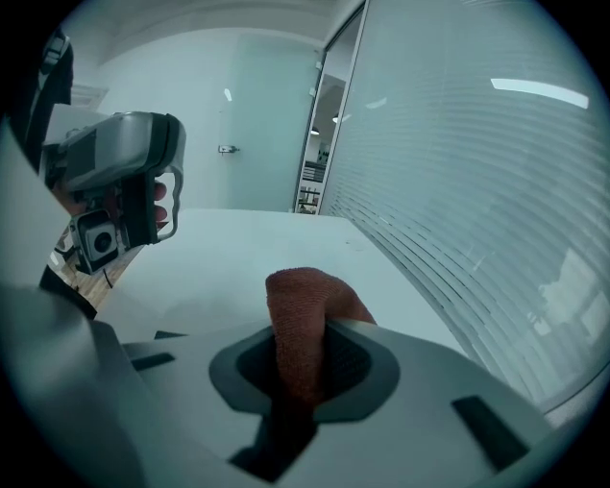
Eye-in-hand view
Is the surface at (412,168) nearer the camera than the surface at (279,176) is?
Yes
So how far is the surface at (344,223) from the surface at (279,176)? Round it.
1.3 m
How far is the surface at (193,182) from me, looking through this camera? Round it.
1.3 m
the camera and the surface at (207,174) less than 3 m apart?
Yes
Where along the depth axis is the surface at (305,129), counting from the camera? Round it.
1.3 m
